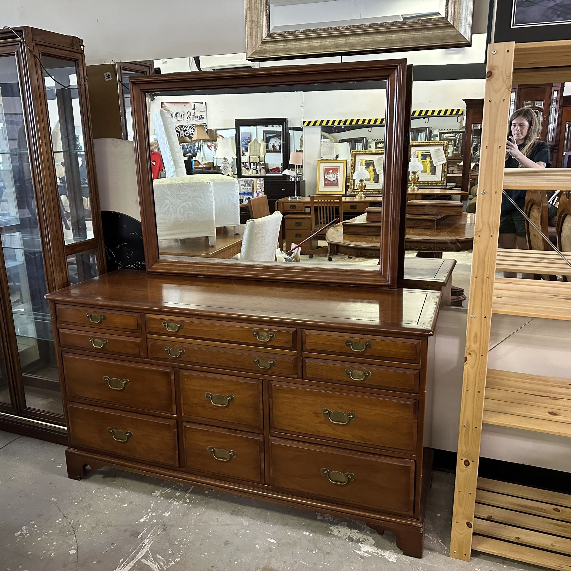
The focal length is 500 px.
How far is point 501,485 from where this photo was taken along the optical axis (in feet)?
7.52

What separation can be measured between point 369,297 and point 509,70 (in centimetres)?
98

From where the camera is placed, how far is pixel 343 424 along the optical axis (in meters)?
1.96

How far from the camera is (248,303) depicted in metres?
2.10

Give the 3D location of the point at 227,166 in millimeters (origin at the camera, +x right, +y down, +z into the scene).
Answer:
(-270, -555, 2340)

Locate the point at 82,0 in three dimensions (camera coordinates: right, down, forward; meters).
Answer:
(-1.04, -1.46, 2.56)

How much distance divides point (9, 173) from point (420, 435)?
2473mm

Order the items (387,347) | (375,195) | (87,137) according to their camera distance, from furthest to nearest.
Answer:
(87,137), (375,195), (387,347)

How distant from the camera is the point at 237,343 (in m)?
2.04

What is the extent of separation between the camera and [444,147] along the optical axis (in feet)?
6.71

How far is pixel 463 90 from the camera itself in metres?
2.02

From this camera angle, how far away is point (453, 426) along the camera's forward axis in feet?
8.14

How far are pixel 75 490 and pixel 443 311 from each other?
1.98m

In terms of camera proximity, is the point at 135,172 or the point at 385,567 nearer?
the point at 385,567

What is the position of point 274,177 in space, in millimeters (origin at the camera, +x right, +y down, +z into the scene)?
(-52, -489, 2270)

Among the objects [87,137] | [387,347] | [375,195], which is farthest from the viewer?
[87,137]

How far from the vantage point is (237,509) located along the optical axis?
230cm

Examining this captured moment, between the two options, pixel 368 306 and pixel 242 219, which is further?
pixel 242 219

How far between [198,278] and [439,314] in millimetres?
1169

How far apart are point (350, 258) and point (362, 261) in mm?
55

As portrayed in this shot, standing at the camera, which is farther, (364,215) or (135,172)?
(135,172)

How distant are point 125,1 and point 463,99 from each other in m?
1.71

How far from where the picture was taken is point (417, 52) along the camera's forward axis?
2047mm
